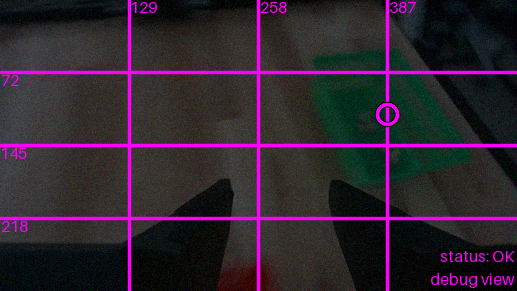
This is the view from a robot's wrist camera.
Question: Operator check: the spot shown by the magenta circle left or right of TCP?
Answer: Right.

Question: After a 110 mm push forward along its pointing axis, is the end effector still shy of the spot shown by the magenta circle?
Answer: Yes.

